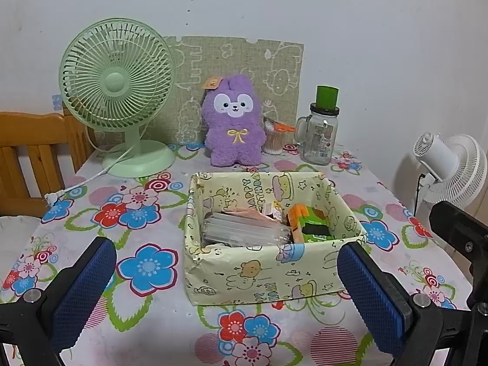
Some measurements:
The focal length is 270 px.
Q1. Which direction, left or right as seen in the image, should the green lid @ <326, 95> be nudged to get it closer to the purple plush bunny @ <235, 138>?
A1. Left.

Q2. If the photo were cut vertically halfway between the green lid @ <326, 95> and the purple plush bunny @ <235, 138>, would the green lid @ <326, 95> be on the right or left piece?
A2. Right.

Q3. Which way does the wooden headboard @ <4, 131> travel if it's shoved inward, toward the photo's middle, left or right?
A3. Right.

